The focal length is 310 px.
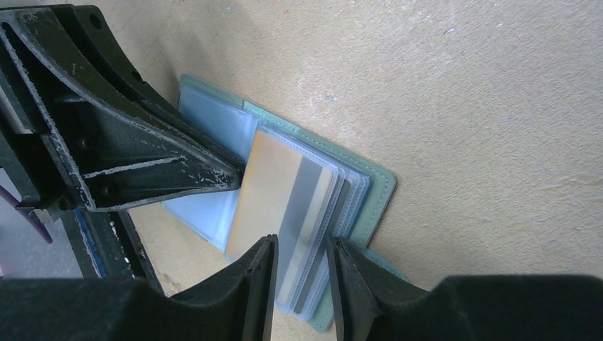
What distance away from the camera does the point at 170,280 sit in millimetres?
272

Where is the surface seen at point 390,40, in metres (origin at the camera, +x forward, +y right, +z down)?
(0.136, 0.037, -0.059)

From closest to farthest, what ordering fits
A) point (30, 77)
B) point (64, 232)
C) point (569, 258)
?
point (569, 258) → point (30, 77) → point (64, 232)

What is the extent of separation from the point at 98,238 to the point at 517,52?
0.397 meters

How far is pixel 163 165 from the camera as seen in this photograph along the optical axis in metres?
0.173

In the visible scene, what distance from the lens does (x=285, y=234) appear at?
16.8 cm

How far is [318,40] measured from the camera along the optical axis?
155 mm

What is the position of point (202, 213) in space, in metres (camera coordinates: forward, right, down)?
(0.212, -0.072, 0.027)

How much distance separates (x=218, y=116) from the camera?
0.191 m

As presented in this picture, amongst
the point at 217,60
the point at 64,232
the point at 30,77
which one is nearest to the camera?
the point at 30,77

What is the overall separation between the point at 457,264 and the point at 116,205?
0.584 feet

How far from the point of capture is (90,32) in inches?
6.12

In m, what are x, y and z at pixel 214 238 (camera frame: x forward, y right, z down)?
(0.211, -0.063, 0.044)

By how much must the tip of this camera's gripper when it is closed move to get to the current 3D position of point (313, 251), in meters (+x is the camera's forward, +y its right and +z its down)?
(0.015, 0.006, 0.005)

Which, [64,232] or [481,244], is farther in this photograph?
[64,232]

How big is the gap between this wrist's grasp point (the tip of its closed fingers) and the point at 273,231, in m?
0.031

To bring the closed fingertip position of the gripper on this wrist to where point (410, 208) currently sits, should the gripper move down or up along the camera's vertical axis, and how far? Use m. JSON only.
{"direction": "up", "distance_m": 0.020}

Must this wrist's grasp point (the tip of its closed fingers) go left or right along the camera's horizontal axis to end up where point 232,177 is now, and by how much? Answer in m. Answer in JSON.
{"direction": "left", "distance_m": 0.041}

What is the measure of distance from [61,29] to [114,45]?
0.031m

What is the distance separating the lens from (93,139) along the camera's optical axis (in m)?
0.163

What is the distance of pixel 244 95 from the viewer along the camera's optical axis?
18.8 cm

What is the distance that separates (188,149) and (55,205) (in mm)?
72

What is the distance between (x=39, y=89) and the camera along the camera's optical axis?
0.449ft

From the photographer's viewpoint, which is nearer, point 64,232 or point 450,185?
point 450,185

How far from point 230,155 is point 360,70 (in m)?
0.089

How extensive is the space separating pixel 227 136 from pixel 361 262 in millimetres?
124

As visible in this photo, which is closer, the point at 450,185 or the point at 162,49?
the point at 450,185
